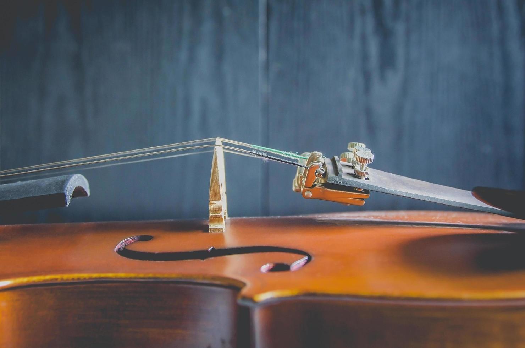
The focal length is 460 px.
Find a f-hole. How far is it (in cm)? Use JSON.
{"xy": [211, 254], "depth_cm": 15.2}
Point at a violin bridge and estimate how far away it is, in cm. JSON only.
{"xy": [218, 190], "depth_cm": 17.5}
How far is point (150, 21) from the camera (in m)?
0.21
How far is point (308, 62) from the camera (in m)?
0.22
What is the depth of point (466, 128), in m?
0.22
